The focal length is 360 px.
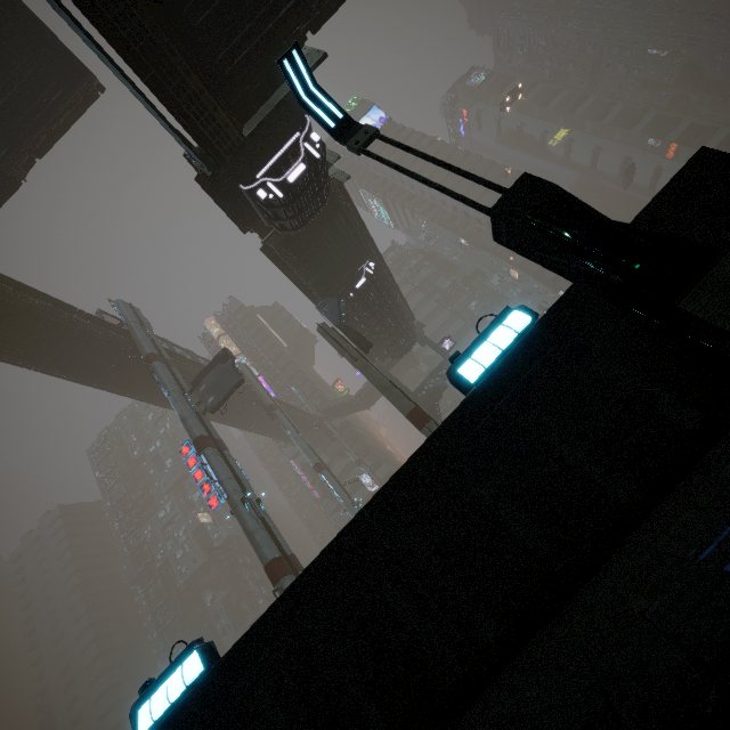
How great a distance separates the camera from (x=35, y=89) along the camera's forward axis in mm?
18609

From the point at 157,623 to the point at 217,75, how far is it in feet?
270

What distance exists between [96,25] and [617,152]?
90062 millimetres

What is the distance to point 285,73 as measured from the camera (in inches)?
212

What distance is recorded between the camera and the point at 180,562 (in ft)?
215

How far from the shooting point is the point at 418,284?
66562mm

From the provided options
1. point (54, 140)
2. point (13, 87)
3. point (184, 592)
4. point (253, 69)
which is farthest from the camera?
point (184, 592)

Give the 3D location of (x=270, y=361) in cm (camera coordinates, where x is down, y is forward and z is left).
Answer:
(-78, 7138, 1840)

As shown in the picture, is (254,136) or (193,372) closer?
(254,136)

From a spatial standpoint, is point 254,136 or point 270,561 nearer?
point 254,136

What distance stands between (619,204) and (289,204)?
297ft

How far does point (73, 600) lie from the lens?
75.1 meters

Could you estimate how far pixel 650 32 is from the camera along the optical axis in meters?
70.8

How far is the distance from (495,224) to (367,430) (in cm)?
7162

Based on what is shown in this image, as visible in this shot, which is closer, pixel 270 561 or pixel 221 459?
pixel 270 561

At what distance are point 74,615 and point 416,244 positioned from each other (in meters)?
102

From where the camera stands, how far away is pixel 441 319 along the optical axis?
61.4m

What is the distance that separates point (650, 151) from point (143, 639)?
5569 inches

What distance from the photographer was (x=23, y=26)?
17203 millimetres

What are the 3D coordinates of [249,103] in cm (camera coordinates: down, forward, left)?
(-847, 1180, 374)

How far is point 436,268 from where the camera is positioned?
217 ft

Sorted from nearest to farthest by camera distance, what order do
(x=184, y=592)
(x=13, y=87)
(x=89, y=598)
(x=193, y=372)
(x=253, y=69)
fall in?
(x=253, y=69) → (x=13, y=87) → (x=193, y=372) → (x=184, y=592) → (x=89, y=598)

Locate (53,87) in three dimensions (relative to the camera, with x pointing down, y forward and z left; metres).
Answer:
(-14.41, 18.94, 16.19)
